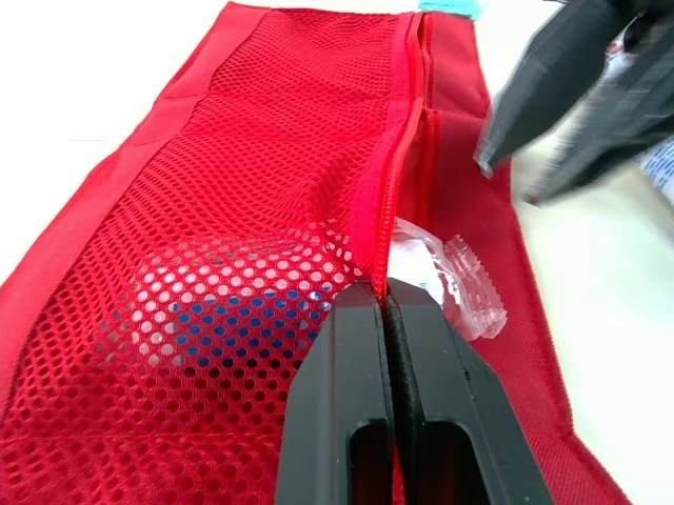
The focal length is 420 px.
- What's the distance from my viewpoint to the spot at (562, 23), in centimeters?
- 12 centimeters
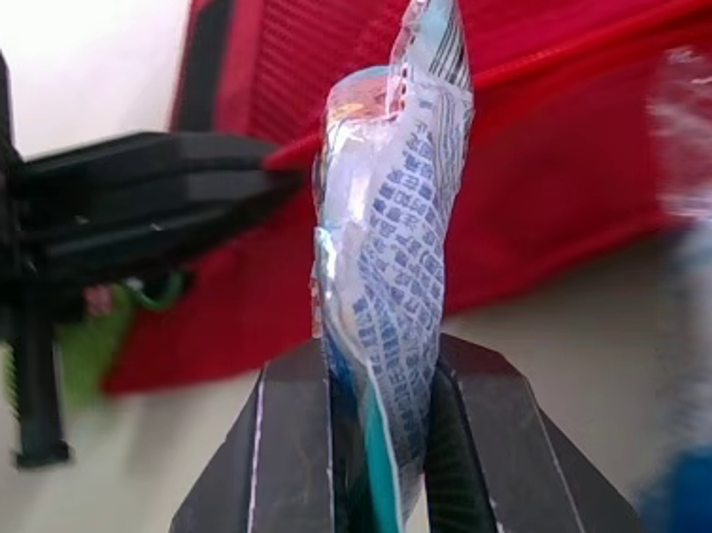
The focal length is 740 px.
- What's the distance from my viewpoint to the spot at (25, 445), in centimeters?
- 18 centimeters
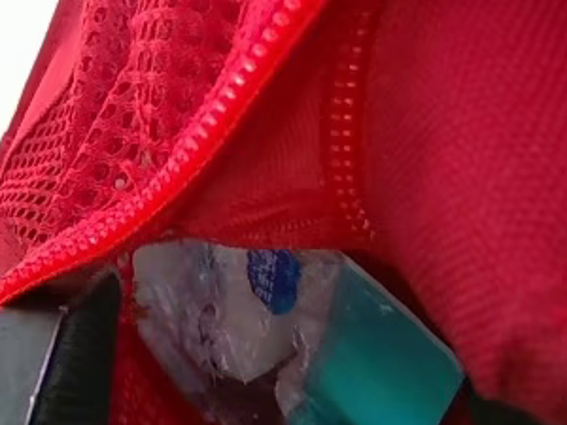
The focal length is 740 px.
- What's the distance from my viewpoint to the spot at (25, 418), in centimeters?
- 6 centimeters
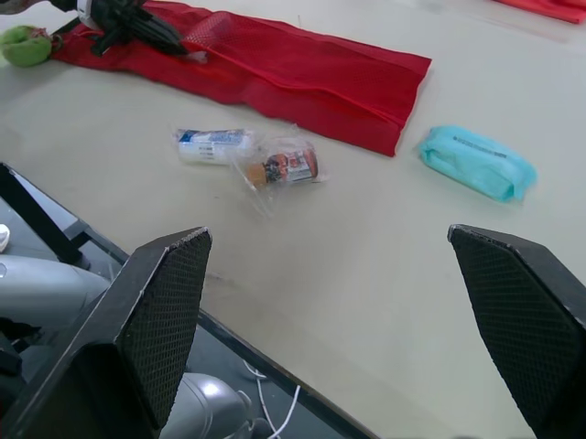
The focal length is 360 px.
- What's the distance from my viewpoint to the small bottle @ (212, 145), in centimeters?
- 32 centimeters
